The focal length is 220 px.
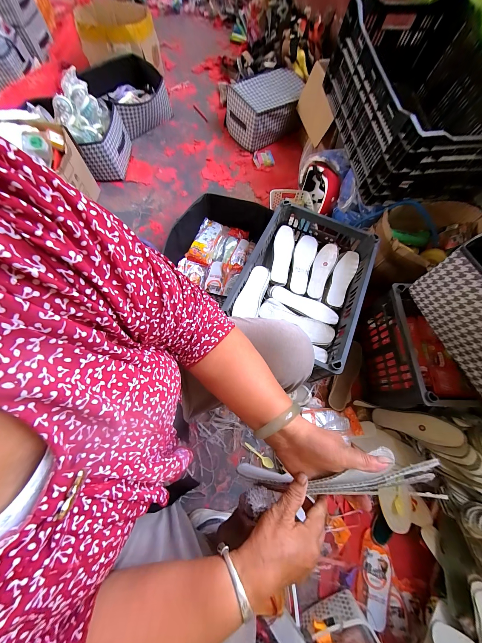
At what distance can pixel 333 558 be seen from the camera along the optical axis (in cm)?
62.9

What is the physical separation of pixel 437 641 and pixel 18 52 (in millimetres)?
3153

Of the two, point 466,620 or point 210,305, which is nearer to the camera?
point 210,305

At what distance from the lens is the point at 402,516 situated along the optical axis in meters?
0.643

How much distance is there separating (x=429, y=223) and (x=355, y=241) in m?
0.353

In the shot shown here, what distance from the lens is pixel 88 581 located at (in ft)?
0.631

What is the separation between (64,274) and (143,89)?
1984 millimetres

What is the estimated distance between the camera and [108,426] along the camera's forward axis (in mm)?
185

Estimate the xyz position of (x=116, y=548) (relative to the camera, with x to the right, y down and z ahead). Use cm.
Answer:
(-12.0, 21.8, 21.5)

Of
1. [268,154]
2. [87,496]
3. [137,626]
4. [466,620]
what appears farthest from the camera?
[268,154]

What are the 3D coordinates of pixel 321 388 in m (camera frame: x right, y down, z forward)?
(0.286, 0.237, 0.791)

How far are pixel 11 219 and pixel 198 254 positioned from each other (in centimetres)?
83.4

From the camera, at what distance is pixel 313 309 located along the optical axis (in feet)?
2.343

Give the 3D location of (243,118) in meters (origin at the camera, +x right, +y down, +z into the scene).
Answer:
(0.012, -1.060, 1.168)

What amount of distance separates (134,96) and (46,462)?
6.602 ft

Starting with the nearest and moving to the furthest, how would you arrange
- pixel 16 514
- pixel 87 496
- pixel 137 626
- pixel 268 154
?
pixel 16 514
pixel 87 496
pixel 137 626
pixel 268 154

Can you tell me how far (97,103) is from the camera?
42.90 inches

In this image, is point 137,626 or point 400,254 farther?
point 400,254

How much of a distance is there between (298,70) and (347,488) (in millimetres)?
1781

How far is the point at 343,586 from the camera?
0.607 metres

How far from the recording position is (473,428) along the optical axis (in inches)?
23.16

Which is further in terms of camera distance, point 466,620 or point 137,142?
point 137,142

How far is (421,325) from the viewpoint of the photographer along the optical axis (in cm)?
80.0
